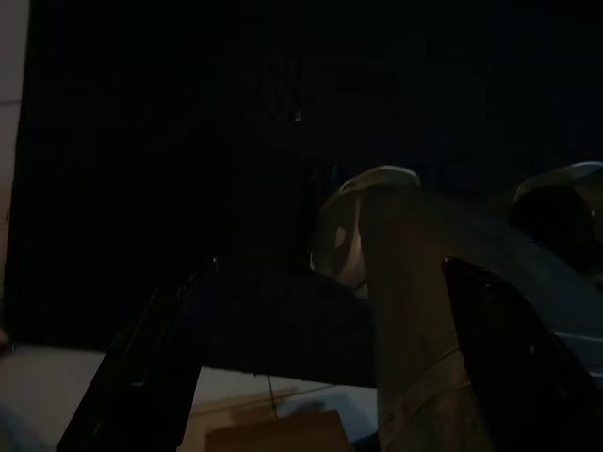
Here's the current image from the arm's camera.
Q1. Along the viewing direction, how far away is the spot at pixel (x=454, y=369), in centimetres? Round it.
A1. Approximately 10 centimetres.

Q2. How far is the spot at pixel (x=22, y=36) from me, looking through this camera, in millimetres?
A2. 538 millimetres from the camera.

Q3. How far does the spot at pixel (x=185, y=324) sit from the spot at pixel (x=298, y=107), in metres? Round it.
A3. I'd say 0.58 metres.

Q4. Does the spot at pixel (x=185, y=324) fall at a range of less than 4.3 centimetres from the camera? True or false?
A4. false

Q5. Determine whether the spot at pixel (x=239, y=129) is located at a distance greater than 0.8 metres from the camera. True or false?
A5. false

